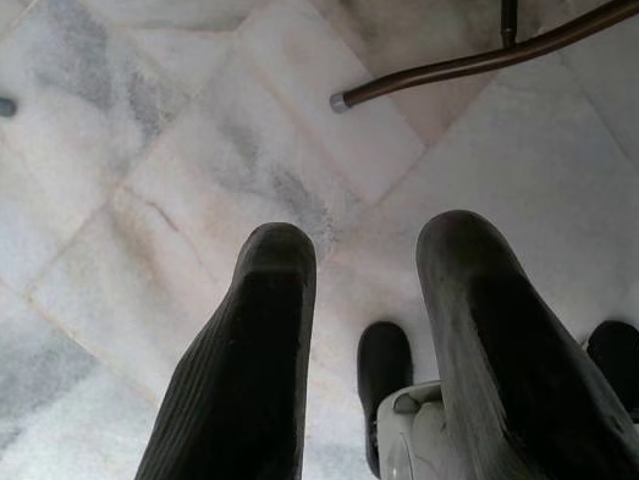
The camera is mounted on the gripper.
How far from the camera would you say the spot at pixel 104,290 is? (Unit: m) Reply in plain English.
The spot at pixel 104,290 appears at a camera distance of 0.688 m.
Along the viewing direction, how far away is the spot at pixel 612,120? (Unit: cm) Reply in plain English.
The range from the camera to the spot at pixel 612,120 is 66.7 cm.
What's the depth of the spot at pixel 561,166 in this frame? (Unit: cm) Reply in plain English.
From where the picture was taken, the spot at pixel 561,166 is about 66.7 cm away.
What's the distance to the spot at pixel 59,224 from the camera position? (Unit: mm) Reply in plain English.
Looking through the camera, the spot at pixel 59,224 is about 696 mm away.
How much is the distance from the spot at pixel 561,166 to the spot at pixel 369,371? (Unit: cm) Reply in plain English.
distance from the spot at pixel 561,166 to the spot at pixel 369,371 is roughly 37.9 cm
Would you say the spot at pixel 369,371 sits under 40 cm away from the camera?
No
